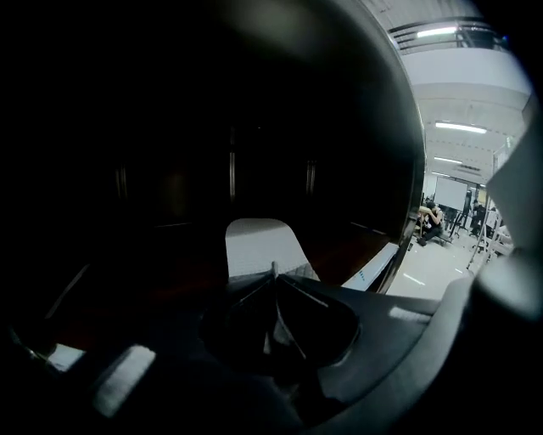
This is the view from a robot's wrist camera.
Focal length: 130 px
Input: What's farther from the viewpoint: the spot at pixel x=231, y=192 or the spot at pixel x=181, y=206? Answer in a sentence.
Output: Of the spot at pixel x=231, y=192 and the spot at pixel x=181, y=206, the one sitting further away is the spot at pixel x=231, y=192.
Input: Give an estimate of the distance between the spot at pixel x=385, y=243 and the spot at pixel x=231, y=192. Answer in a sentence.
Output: Taking depth into account, the spot at pixel x=385, y=243 and the spot at pixel x=231, y=192 are 471 millimeters apart.
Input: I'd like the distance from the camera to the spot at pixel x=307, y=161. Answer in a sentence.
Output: The depth of the spot at pixel x=307, y=161 is 548 millimeters.
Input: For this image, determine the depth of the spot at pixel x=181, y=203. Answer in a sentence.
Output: In camera coordinates, the spot at pixel x=181, y=203 has a depth of 341 millimeters.
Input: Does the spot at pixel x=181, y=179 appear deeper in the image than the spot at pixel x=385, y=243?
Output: yes
